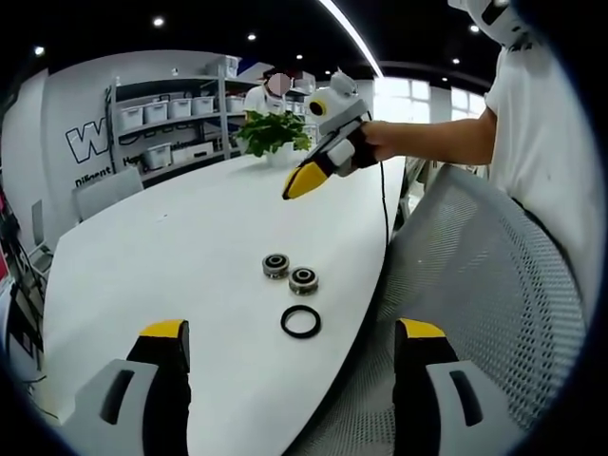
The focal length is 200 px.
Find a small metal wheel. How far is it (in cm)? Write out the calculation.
Pixel: (275, 265)
Edges: (262, 266), (288, 266)
Size in pixels = 288 − 262 = 26 px
Actual size ≈ 3.8 cm
Depth = focal length × actual size / size in pixels = 200 × 3.8 / 26 = 29.2 cm
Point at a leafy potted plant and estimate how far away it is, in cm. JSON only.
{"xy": [273, 135], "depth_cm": 87.9}
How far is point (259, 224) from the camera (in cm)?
44.4
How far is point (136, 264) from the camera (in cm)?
31.2
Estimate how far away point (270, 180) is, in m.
0.772
